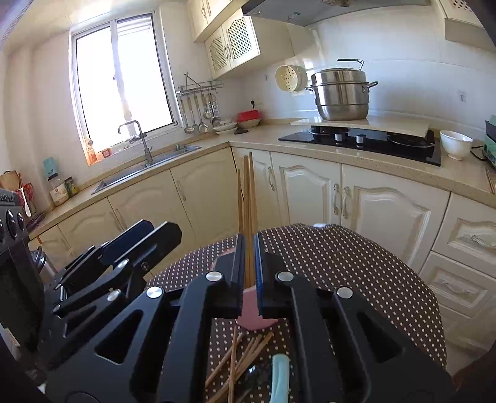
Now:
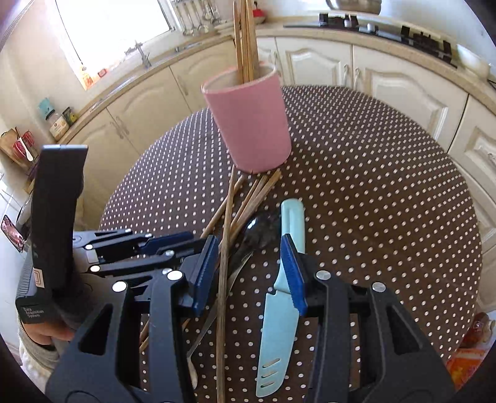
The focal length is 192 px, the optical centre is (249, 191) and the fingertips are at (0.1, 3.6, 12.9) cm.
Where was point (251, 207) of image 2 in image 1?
[250, 359]
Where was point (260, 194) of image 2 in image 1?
[257, 349]
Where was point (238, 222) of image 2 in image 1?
[240, 368]
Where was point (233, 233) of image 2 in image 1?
[237, 376]
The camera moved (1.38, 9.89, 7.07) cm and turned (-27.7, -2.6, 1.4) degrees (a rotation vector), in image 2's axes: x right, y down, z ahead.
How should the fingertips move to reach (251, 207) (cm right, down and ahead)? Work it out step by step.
In image 1: (250, 359)
Lens distortion: too large to triangulate
Depth ≈ 19.6 cm
Right of the camera = (x - centre x) × depth / focal length = (251 - 249) × 19.6 / 192 = 0.2 cm
Down from the camera = (y - centre y) × depth / focal length = (207 - 191) × 19.6 / 192 = 1.6 cm
From the fingertips = (right, down, depth) - fingertips = (0.2, 1.6, 19.6) - (0.1, 3.6, 12.9) = (0.1, -2.0, 6.7) cm
Between the fingers? no
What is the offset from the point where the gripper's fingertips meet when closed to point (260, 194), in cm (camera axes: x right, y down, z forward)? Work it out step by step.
In image 1: (257, 349)
Lens distortion: too large to triangulate
Depth ≈ 20.1 cm
Right of the camera = (x - centre x) × depth / focal length = (260 - 249) × 20.1 / 192 = 1.2 cm
Down from the camera = (y - centre y) × depth / focal length = (194 - 191) × 20.1 / 192 = 0.3 cm
From the fingertips = (right, down, depth) - fingertips = (1.2, 0.3, 20.1) - (0.1, 3.6, 12.9) = (1.1, -3.3, 7.2) cm
Between the fingers? no
